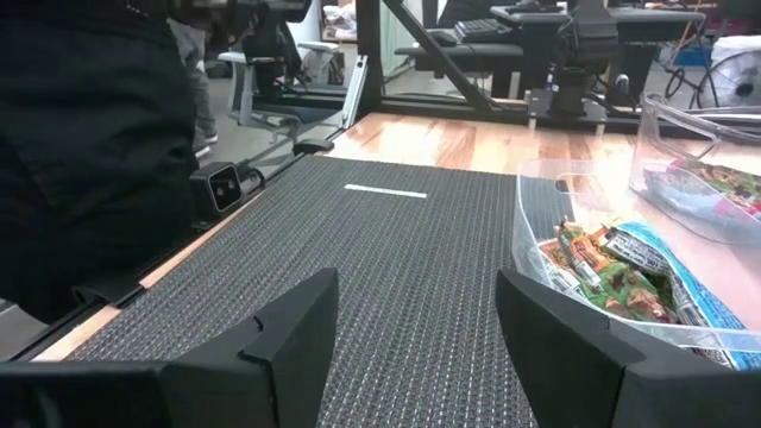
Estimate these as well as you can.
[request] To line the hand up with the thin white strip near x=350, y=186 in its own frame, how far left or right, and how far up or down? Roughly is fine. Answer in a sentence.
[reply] Go 53 millimeters left and 81 millimeters down.
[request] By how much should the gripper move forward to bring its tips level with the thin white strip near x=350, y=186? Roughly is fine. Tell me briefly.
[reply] 377 millimeters forward.
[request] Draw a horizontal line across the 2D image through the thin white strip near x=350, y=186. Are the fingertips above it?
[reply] No.
